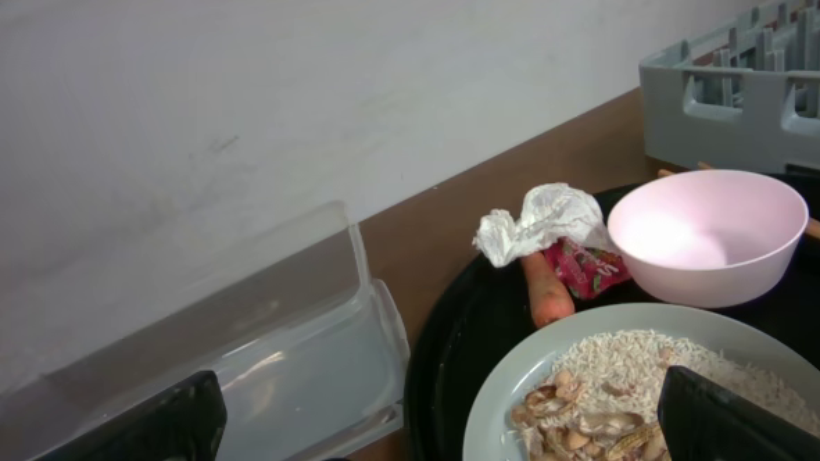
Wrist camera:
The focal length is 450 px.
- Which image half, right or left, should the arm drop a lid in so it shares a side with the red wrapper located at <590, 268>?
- right
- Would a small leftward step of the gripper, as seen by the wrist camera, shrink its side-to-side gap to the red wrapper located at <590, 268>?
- no
